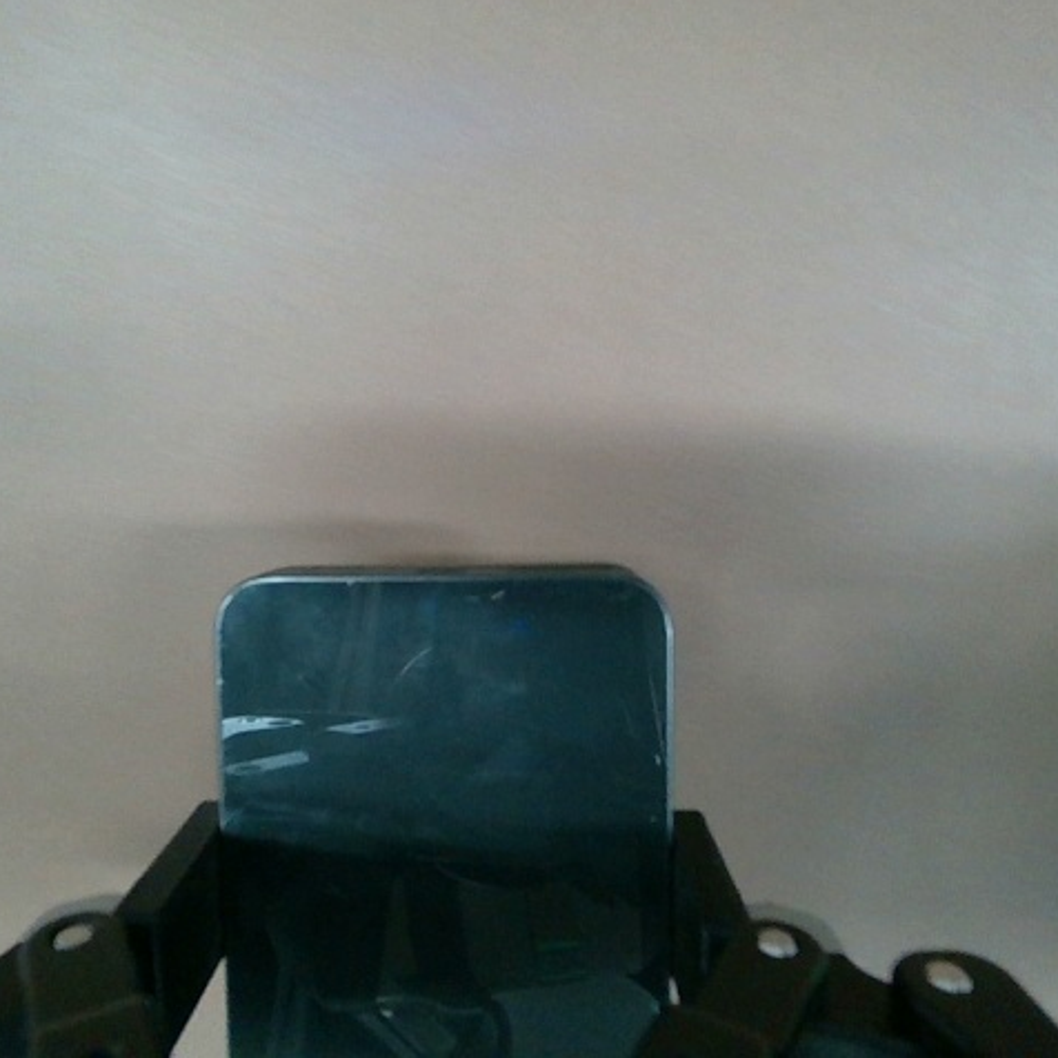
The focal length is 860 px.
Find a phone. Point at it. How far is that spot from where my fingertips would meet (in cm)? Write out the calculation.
Where the fingertips would meet: at (457, 841), depth ~ 16.4 cm
Phone: at (447, 736), depth ~ 14.3 cm
Forward = object depth - fingertip depth = 14.3 - 16.4 = -2.1 cm
Right of the fingertips ~ 0.0 cm
Down from the fingertips ~ -2.5 cm
Total distance = sqrt(forward**2 + right**2 + down**2) = sqrt((-2.1)**2 + 0.0**2 + (-2.5)**2) = 3.3 cm
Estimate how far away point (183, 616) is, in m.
0.196
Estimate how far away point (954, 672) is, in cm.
20.8
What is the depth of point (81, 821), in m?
0.206
